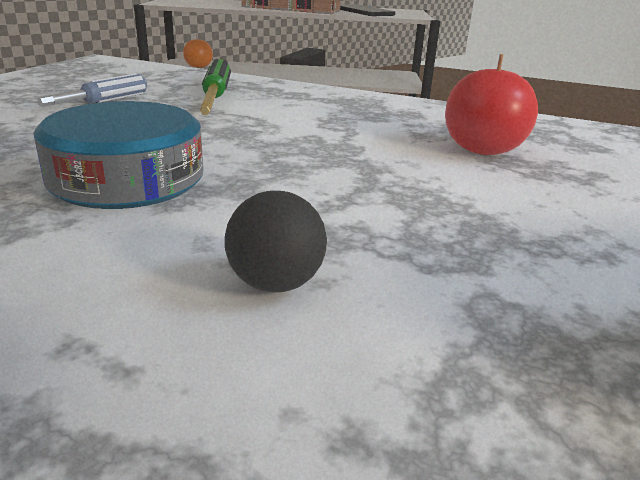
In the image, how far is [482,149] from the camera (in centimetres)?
36.1

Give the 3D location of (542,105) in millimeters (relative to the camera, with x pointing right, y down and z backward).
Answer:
(1384, -837, -3395)

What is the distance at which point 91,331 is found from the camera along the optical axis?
191mm

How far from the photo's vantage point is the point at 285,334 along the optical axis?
19.5 centimetres

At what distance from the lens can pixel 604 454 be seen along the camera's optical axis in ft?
0.51

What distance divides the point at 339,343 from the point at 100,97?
0.35 m

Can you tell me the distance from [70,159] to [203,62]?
3.408 ft

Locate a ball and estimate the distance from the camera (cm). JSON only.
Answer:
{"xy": [275, 241], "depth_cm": 19.4}

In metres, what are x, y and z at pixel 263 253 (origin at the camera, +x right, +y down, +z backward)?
(-0.020, 0.005, -0.194)

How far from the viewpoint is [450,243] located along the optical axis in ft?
0.86

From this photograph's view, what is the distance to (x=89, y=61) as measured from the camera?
0.59 m

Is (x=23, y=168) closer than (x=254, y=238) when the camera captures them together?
No

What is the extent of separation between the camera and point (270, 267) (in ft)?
0.64

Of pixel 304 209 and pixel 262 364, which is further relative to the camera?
pixel 304 209

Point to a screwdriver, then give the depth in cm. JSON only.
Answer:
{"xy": [100, 90], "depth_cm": 44.0}

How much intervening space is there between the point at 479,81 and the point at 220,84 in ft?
0.73

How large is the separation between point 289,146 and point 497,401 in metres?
0.25

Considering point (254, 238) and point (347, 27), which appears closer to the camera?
point (254, 238)

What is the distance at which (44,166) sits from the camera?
275 mm
